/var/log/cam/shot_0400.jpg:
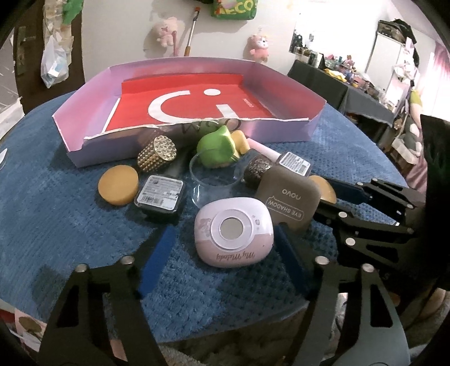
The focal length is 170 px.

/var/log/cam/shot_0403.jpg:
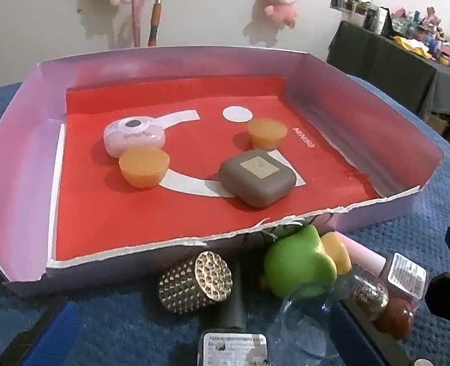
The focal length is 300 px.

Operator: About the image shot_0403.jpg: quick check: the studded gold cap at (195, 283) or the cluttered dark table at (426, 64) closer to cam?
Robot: The studded gold cap.
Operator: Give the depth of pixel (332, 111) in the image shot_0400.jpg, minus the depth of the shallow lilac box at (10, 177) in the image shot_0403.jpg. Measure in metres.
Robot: 0.23 meters.
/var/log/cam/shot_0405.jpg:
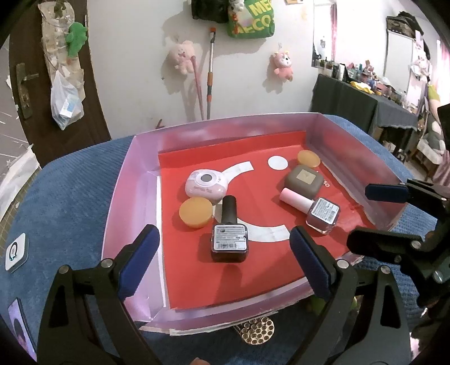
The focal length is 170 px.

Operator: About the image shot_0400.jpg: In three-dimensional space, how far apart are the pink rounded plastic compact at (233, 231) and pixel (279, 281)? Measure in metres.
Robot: Approximately 0.05 meters.
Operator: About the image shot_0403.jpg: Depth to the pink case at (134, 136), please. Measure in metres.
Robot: Approximately 0.23 meters.
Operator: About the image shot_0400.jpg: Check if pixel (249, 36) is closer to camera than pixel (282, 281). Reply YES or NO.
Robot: NO.
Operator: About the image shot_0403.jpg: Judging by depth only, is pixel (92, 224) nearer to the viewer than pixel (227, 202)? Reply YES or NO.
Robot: YES.
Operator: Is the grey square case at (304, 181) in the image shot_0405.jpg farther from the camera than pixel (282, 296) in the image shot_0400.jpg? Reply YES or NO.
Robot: YES.
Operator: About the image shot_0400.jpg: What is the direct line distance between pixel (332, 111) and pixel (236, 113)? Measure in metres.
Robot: Approximately 0.32 meters.
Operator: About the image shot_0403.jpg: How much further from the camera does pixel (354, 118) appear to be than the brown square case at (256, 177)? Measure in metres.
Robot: Approximately 0.09 meters.
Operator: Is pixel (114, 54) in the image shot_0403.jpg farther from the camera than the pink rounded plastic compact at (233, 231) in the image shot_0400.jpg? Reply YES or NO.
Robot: YES.
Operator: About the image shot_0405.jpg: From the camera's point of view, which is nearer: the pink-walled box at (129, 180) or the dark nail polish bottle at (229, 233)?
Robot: The dark nail polish bottle.
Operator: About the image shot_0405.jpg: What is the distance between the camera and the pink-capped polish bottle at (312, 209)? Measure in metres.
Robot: Approximately 0.17 meters.
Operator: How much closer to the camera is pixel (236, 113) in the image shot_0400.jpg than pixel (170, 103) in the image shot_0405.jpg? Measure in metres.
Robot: 0.94 meters.
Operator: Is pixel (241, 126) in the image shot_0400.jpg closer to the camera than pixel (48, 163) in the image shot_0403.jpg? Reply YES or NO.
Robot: YES.
